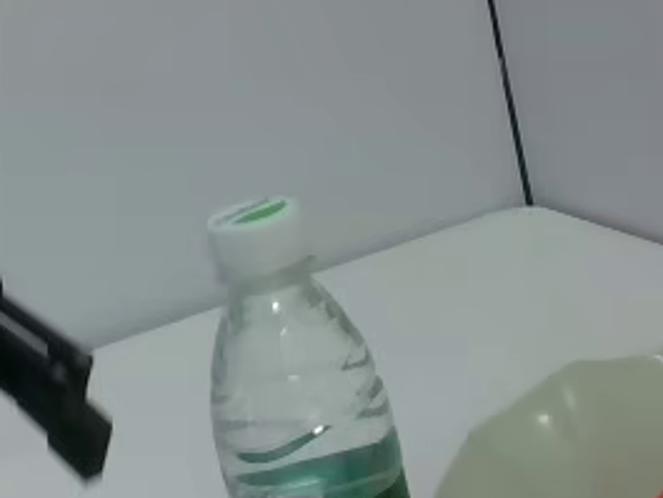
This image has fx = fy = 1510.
Okay, the plate at (554, 464) versus the surface at (576, 148): which one's closer to the camera?
a) the plate at (554, 464)
b) the surface at (576, 148)
Answer: a) the plate at (554, 464)
Less than 80 cm from the camera: is that where the bottle at (316, 494) is?
a) No
b) Yes
Answer: b) Yes
The plate at (554, 464) from the bottle at (316, 494), distance?
a) 14.4 cm
b) 8.4 cm
c) 24.7 cm
d) 42.4 cm
Answer: a) 14.4 cm
Measure how far the surface at (496, 178) and the surface at (401, 384) are from each other.
a) 27.6 cm
b) 16.5 cm
c) 5.9 cm
d) 9.9 cm
Answer: a) 27.6 cm
Would you say the surface at (496, 178) sits under 200 cm away from the camera?
a) Yes
b) No
Answer: a) Yes
What's the range from the camera to the surface at (401, 384)?
a) 78.5 cm
b) 51.0 cm
Answer: a) 78.5 cm
checking depth order, the surface at (389, 419) or the surface at (391, 231) nearer the camera?
a) the surface at (391, 231)
b) the surface at (389, 419)
Answer: b) the surface at (389, 419)
please estimate depth for the surface at (396, 121)
a) 276.8 cm
b) 165.3 cm
c) 98.7 cm
Answer: c) 98.7 cm
